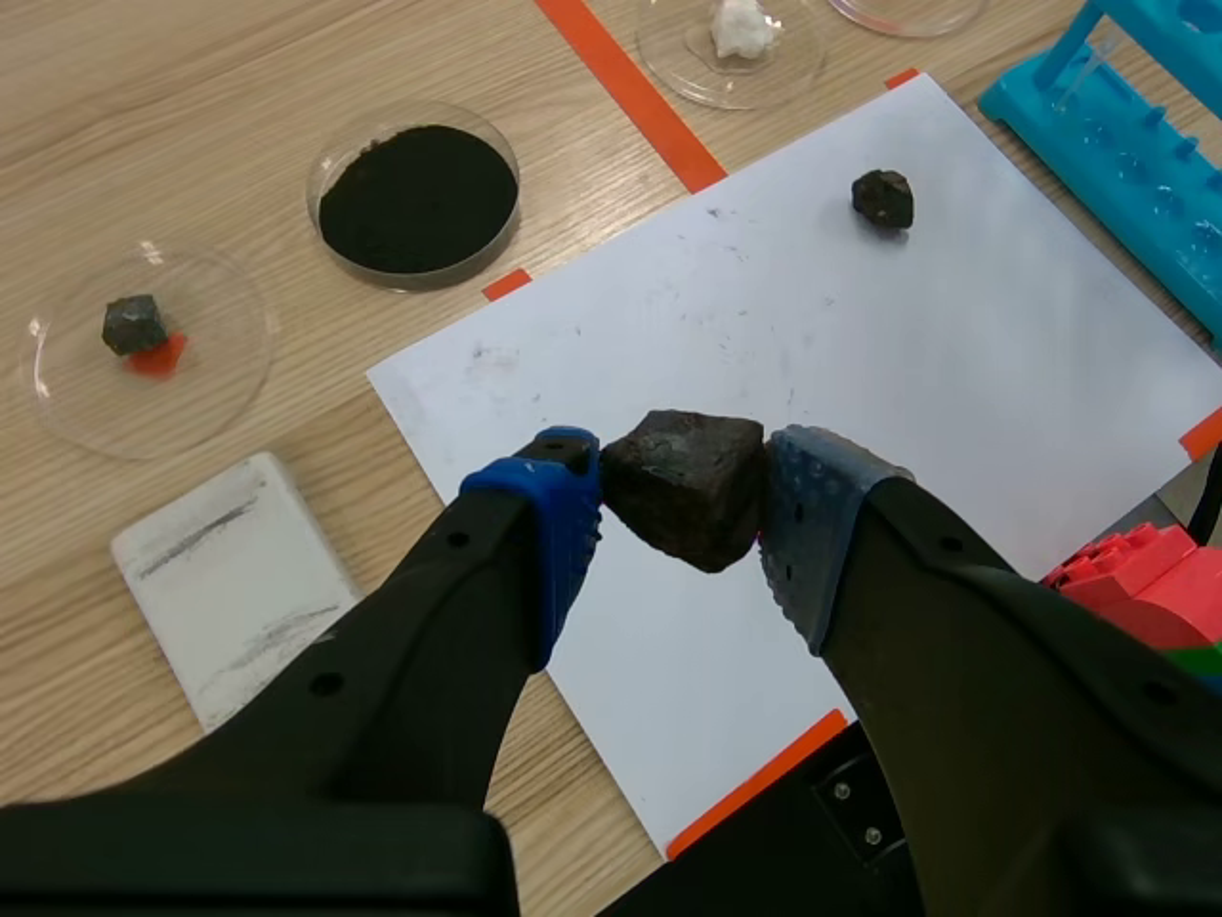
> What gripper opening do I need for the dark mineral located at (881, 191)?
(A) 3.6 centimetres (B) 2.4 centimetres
(B)
